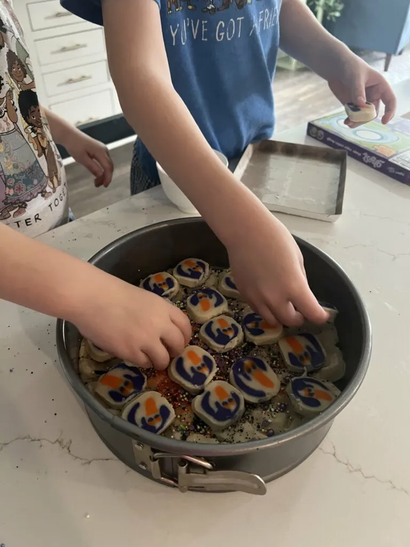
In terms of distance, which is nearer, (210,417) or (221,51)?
(210,417)

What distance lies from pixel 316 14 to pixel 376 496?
9.81ft

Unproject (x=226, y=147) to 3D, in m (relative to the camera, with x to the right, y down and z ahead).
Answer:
(0.04, -0.23, 0.81)

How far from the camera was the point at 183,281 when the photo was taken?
2.00 ft

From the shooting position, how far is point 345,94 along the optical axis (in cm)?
85

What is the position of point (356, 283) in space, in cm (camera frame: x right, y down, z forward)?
(21, 1, 61)

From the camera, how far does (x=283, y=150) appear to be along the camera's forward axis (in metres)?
0.86

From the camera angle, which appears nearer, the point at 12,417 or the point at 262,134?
the point at 12,417

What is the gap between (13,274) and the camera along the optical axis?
38 cm

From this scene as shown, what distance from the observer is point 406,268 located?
2.10 ft

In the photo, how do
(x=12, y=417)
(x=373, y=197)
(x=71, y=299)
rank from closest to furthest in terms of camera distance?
(x=71, y=299)
(x=12, y=417)
(x=373, y=197)

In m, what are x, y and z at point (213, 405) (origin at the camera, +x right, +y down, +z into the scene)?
(0.01, 0.14, 0.46)

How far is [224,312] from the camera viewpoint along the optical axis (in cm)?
57

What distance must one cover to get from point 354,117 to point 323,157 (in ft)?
0.29

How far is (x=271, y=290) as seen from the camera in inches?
16.8

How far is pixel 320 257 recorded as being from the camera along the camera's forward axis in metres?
0.53

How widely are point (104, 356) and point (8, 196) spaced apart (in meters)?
0.31

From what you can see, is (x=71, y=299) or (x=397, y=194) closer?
(x=71, y=299)

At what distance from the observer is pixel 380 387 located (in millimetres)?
493

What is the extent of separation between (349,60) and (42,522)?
0.86m

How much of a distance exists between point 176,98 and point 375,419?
41 centimetres

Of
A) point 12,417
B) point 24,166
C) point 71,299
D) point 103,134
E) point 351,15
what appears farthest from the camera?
point 351,15

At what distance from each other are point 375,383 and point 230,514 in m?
0.22
